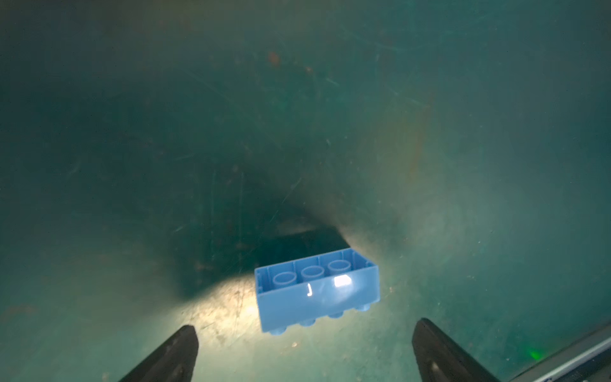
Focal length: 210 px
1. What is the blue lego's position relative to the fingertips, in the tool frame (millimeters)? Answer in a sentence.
For the tool tip to get to the blue lego, move it 5 mm to the right, 7 mm up and 16 mm forward.
